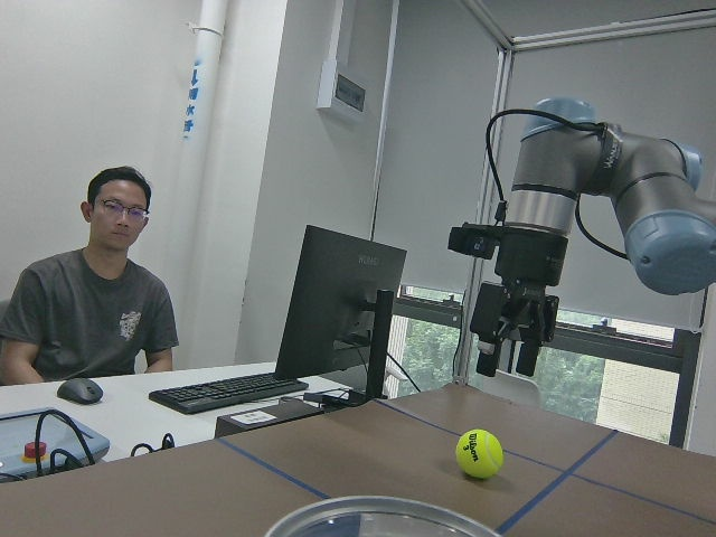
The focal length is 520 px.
Input: How far off is the surface at (531, 420) from whoever took this picture? No need to be exact.
Output: Around 1.1 metres.
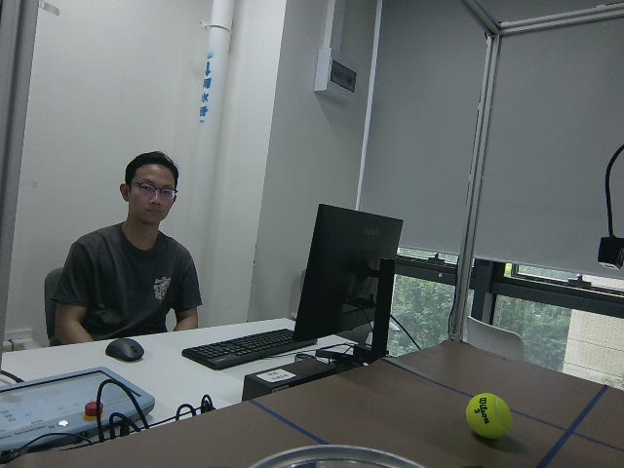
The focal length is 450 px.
Input: How far off is the surface at (348, 54) from whoever took this picture? No need to be exact.
Output: Around 2.8 metres.
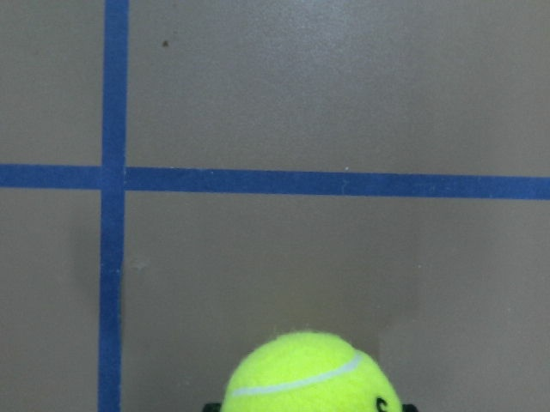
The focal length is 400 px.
Input: How far off is the surface at (202, 378) from whoever took this picture? No need to be exact.
Output: Around 0.2 metres.
